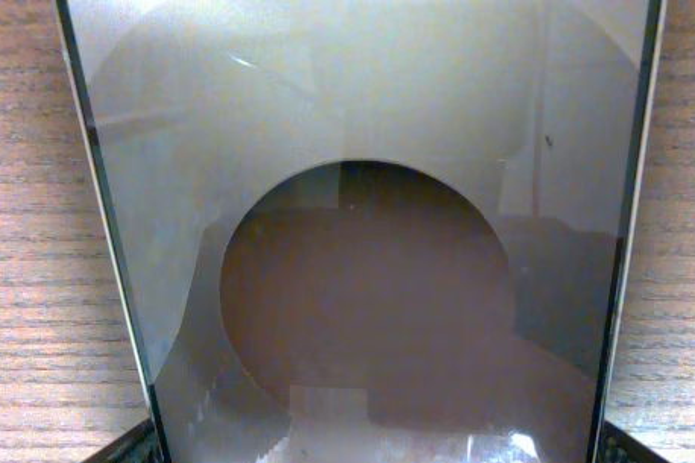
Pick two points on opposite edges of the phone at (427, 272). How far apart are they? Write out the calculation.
Real size ≈ 7.8 cm
Opposite edges: (116, 272), (624, 272)
Apparent size = 624 − 116 = 508 px
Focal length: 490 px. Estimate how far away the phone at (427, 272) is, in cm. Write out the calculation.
Depth = focal length × real size / apparent size = 490 × 7.8 / 508 = 7.5 cm
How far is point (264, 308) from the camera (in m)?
0.077
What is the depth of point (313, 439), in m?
0.085
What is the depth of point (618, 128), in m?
0.067
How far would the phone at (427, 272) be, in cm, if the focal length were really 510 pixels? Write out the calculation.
Depth = focal length × real size / apparent size = 510 × 7.8 / 508 = 7.8 cm
